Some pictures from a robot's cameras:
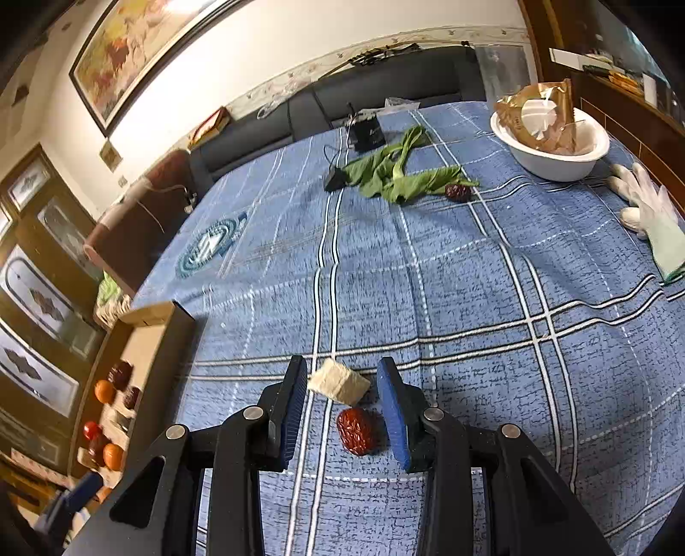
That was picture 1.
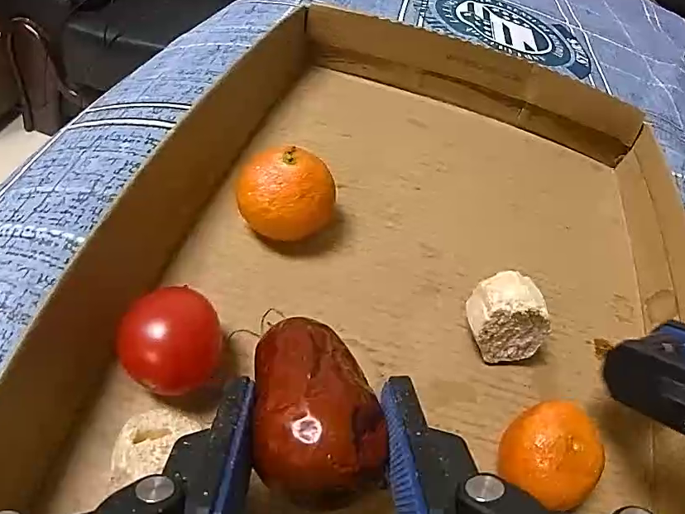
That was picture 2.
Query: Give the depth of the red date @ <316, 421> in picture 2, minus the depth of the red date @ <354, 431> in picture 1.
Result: -3.3 centimetres
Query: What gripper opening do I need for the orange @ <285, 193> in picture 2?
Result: 3.5 centimetres
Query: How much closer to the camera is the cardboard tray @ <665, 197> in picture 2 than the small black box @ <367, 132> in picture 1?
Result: 15.6 centimetres
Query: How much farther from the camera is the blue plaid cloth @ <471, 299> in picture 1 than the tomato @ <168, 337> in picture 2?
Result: 3.8 centimetres
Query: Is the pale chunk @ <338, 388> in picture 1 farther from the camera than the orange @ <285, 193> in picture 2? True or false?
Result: false
